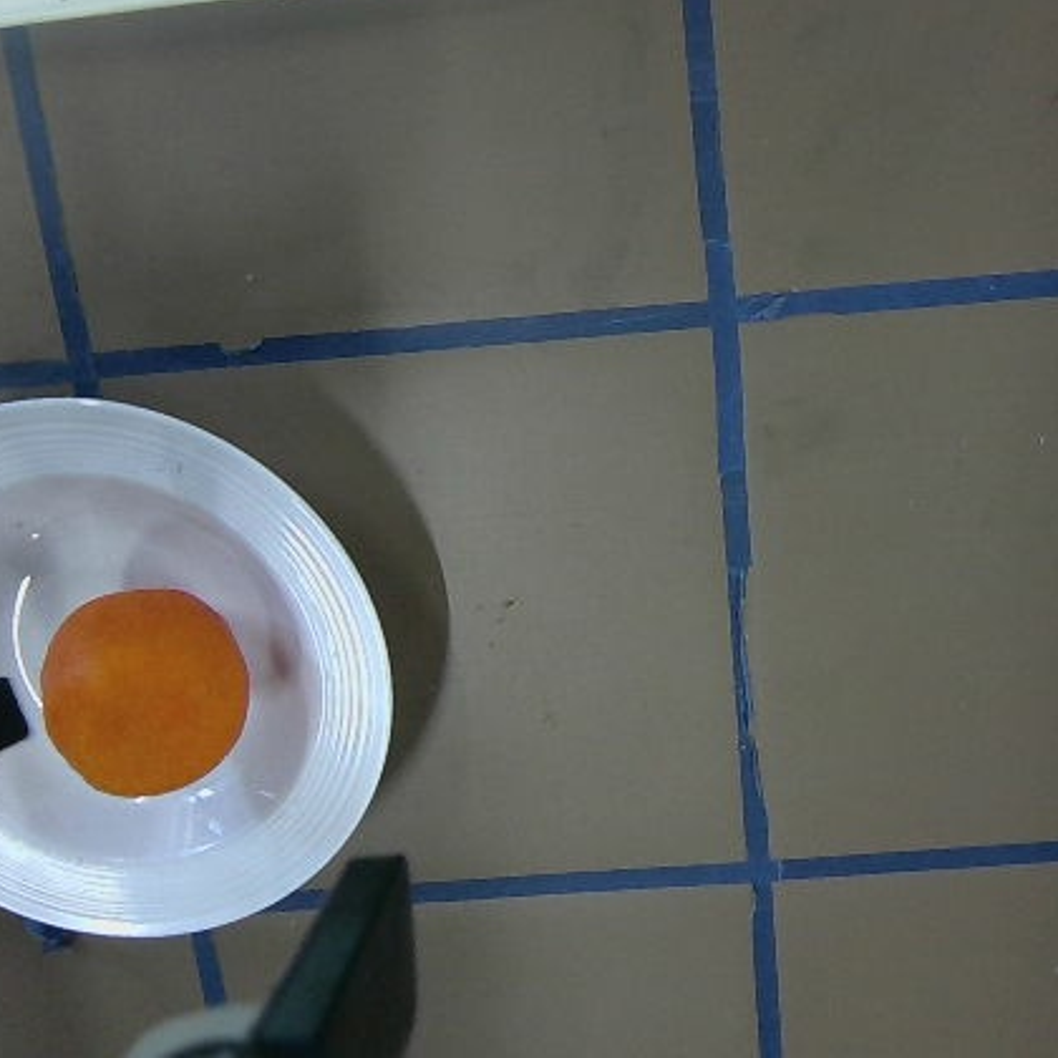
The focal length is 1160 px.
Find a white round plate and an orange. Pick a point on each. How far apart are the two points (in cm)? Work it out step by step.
White round plate: at (26, 510), depth ≈ 44.0 cm
Orange: at (144, 678), depth ≈ 42.6 cm
Gap in the image plane ≈ 8.0 cm
Depth gap = 44.0 - 42.6 = 1.4 cm
Straight-line distance = sqrt(gap in the image plane^2 + depth gap^2) = sqrt(8.0^2 + 1.4^2) = 8.1 cm
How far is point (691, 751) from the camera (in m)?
0.483
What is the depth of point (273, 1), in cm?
41.1
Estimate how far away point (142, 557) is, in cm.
46.0
